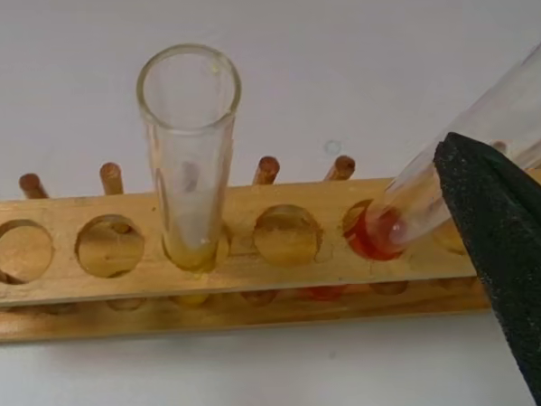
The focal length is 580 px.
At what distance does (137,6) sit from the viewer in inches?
13.04

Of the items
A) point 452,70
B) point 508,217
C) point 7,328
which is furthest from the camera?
point 452,70

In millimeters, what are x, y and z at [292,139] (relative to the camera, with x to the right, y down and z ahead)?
(10, -34, 312)

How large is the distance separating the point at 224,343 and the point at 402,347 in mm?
81

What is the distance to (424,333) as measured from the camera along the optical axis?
28.6cm

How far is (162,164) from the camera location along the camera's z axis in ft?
0.372

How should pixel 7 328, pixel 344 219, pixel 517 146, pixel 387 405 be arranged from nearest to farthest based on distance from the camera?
pixel 517 146
pixel 344 219
pixel 7 328
pixel 387 405

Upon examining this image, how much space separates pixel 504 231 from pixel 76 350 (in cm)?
20.8

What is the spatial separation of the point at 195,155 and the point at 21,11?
0.272m

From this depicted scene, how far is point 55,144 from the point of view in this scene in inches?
11.48

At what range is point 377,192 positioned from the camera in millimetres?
210

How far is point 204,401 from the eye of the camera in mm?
259

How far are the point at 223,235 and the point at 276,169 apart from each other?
0.047 m

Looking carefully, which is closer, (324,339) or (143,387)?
(143,387)

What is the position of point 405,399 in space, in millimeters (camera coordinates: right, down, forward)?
(57, 85, 273)

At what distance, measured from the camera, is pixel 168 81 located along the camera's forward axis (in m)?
0.103

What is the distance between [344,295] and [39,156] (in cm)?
16.5

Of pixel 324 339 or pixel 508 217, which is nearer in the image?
pixel 508 217

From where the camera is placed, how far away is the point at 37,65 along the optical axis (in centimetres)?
30.8

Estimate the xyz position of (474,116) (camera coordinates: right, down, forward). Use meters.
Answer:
(0.044, -0.019, 0.137)

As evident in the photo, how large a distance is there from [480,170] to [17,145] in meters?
0.246

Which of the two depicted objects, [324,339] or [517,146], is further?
[324,339]

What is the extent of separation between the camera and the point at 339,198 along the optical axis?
0.206 meters
